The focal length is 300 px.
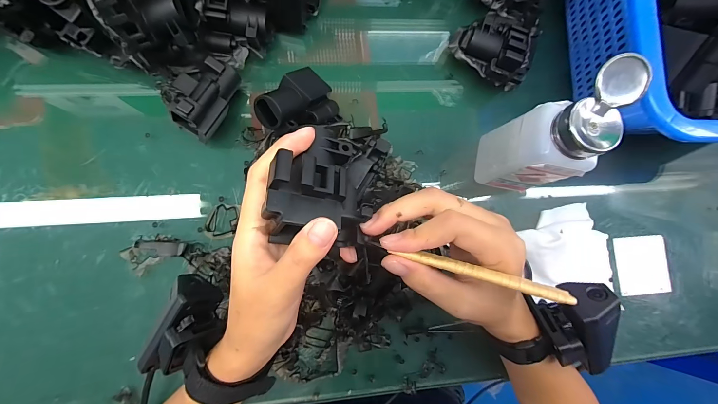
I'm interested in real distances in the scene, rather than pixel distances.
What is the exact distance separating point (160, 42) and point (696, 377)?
1657 millimetres

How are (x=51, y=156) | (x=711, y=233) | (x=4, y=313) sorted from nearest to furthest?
(x=4, y=313) < (x=711, y=233) < (x=51, y=156)

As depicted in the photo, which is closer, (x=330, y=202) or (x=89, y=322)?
(x=330, y=202)

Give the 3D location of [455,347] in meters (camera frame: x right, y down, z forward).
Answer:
(0.099, 0.149, 0.311)

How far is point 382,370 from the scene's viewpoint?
301mm

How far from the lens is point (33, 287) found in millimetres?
276

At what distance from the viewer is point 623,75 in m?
0.208

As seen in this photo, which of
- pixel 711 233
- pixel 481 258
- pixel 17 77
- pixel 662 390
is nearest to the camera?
pixel 481 258

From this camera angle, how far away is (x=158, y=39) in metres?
0.265

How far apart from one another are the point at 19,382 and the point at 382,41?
2.458ft

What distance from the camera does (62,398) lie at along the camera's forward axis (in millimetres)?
269

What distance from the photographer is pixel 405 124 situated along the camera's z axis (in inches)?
32.94

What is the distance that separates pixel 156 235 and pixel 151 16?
0.192 meters

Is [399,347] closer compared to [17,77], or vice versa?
[399,347]

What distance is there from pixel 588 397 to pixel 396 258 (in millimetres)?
256

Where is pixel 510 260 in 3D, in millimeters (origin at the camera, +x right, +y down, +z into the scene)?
(84, 32, 168)

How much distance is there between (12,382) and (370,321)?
0.322 metres

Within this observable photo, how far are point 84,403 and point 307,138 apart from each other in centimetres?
32.3

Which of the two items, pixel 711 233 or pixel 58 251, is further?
pixel 711 233

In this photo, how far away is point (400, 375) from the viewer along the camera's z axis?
0.302 m

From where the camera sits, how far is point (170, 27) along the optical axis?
25.5 centimetres

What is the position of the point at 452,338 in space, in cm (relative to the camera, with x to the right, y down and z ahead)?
(9.6, 14.0, 31.1)

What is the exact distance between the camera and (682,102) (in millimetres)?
268
